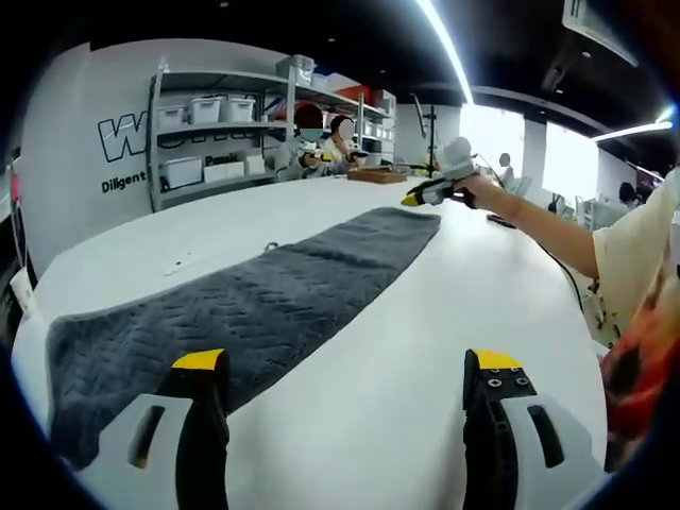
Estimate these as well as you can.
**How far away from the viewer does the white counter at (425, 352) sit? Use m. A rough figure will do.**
~0.17 meters.

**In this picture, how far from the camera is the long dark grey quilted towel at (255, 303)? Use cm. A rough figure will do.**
~21 centimeters.

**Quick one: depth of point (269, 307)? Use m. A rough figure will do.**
~0.21 meters.

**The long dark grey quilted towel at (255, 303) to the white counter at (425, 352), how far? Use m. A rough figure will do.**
~0.17 meters.

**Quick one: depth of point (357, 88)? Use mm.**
~3841 millimeters.

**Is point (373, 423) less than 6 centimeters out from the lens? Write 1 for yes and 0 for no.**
0

